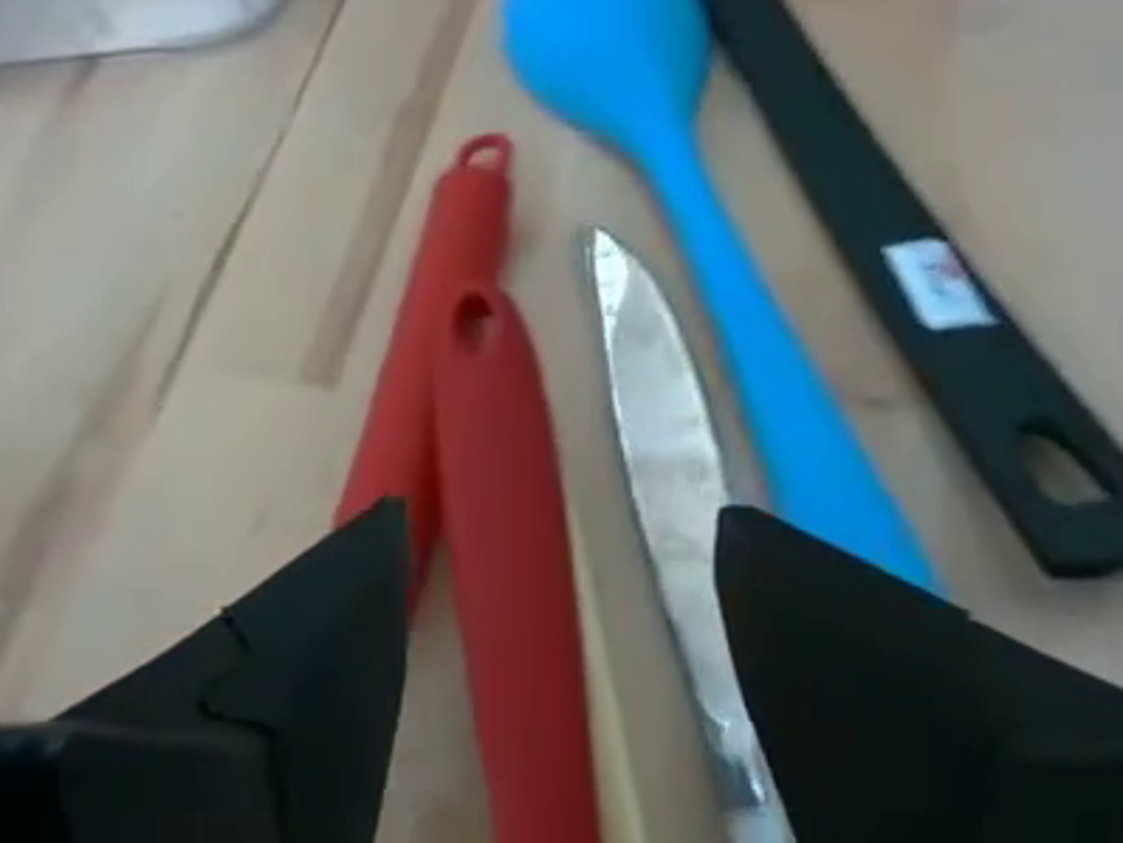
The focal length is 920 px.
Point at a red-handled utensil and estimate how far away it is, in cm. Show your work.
Location: (495, 438)
Opposite edges: (452, 593), (570, 576)
Size in pixels = √((570 − 452)² + (593 − 576)²) = 119 px
True size ≈ 2.1 cm
Distance from the camera = focal length × true size ÷ size in pixels = 920 × 2.1 ÷ 119 = 16.2 cm
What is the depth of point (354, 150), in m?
0.258
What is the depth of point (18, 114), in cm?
29.6
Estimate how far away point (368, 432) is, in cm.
18.9
